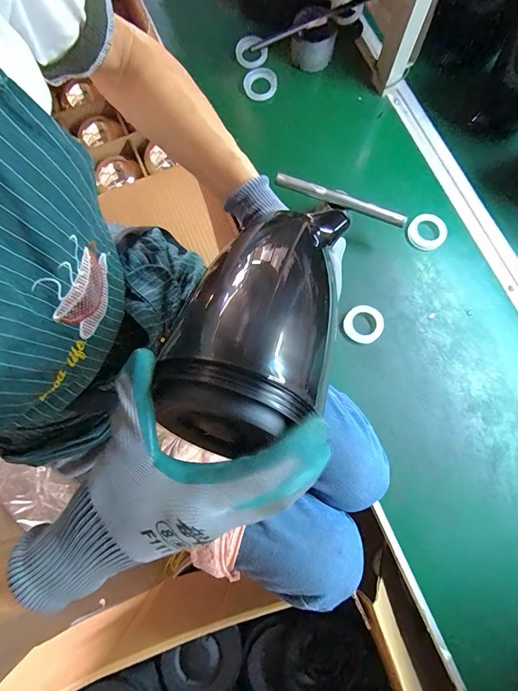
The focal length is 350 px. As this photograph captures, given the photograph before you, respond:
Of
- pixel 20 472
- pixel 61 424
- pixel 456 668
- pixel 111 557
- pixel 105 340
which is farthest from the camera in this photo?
pixel 20 472

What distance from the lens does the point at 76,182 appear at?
25.9cm

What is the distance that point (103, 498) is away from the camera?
20.4 cm

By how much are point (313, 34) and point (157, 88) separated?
1.407ft

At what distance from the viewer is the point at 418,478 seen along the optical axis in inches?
19.60

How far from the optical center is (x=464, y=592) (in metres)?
0.471

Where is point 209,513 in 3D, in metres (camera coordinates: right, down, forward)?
(-0.028, 0.095, 0.197)

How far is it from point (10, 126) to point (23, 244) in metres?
0.073

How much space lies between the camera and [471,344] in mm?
533

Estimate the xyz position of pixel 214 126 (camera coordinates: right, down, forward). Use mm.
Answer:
(-45, -218, 348)

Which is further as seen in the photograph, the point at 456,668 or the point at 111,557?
the point at 456,668

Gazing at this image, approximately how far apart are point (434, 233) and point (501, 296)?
0.143 metres

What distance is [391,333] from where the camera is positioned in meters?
0.543

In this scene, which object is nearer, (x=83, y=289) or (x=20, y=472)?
(x=83, y=289)

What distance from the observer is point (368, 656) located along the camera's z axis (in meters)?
0.501

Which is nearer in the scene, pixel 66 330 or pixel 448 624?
pixel 66 330

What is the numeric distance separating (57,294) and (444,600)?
1.945ft

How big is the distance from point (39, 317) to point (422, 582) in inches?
21.93

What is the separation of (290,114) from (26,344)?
24.37 inches

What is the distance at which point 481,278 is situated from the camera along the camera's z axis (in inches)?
21.86

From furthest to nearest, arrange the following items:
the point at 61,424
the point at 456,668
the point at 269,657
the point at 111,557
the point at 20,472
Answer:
the point at 20,472
the point at 269,657
the point at 456,668
the point at 61,424
the point at 111,557

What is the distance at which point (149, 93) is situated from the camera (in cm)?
33.7

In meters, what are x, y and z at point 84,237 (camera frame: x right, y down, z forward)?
(-0.147, -0.091, 0.295)
